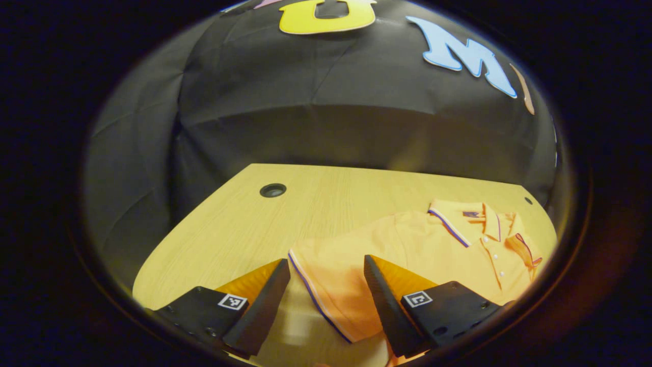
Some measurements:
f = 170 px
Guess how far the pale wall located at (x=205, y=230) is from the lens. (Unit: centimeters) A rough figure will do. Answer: No pale wall in view
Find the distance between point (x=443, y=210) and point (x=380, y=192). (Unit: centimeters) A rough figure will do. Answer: 13 centimeters
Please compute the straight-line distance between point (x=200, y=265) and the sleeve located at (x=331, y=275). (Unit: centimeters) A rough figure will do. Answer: 17 centimeters
